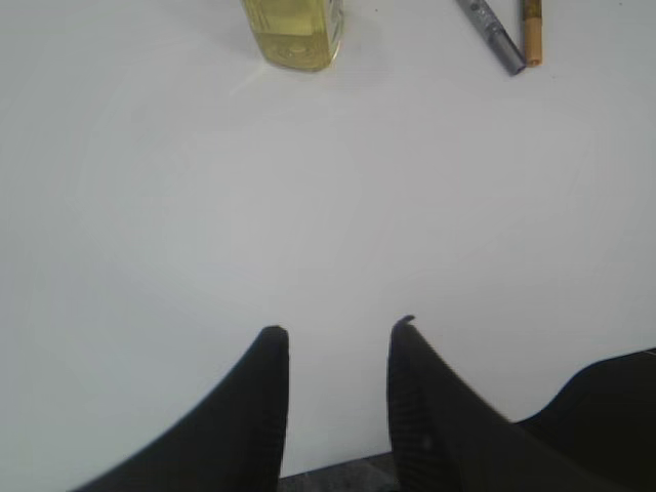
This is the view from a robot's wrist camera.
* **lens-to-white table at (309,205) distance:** 37.1cm
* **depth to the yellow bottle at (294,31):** 34.9cm
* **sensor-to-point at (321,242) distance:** 36.5cm
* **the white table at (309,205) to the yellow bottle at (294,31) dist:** 12.1cm
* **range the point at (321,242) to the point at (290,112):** 10.3cm
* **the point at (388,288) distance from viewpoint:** 35.6cm
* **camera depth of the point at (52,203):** 38.3cm
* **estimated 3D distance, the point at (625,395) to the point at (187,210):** 32.6cm
